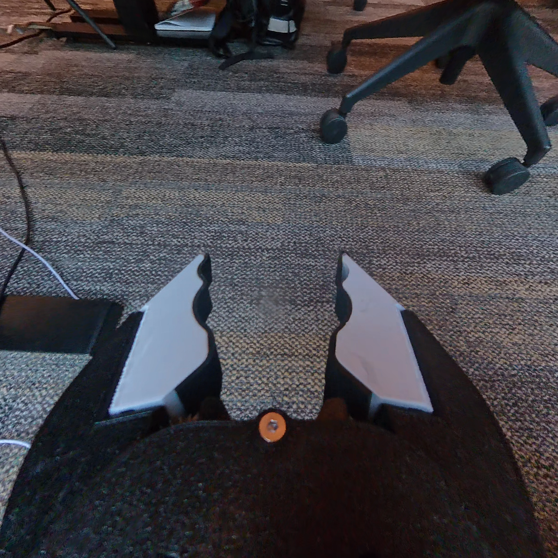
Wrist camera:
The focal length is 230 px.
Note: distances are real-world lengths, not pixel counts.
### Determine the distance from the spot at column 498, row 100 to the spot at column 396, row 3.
932 millimetres

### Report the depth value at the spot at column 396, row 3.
1153 millimetres

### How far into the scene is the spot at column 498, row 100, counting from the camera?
712 millimetres

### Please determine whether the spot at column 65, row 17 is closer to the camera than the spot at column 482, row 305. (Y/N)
N

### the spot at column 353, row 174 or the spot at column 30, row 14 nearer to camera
the spot at column 353, row 174

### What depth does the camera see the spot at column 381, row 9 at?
1102 millimetres

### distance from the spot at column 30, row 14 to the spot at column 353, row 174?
1517 millimetres

